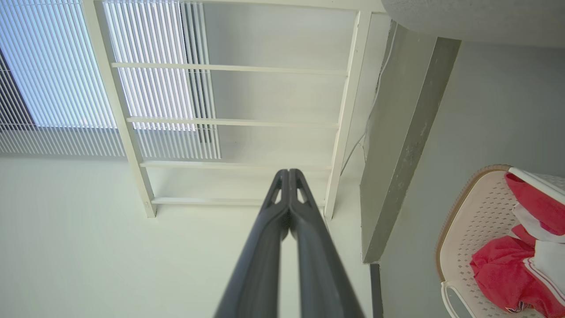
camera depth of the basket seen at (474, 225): 16.4 in
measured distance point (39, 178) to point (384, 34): 70.3 in
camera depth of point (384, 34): 34.0 in
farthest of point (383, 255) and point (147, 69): point (383, 255)
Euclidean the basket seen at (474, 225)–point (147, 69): 42.4 in
